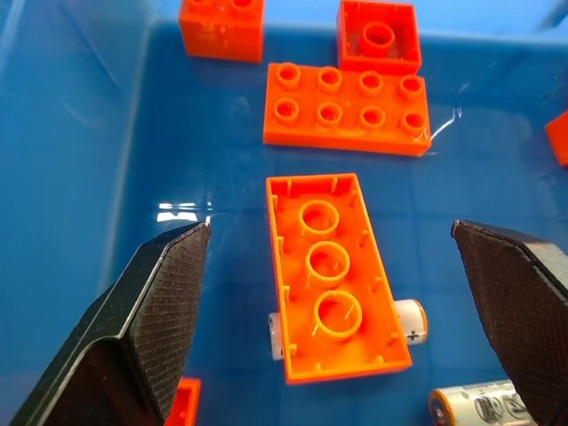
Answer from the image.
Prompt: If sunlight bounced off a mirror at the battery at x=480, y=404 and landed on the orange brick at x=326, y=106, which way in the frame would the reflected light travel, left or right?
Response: left

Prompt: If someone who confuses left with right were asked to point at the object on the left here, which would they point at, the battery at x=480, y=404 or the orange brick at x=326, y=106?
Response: the battery

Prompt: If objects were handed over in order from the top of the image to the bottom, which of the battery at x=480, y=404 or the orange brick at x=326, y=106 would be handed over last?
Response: the battery

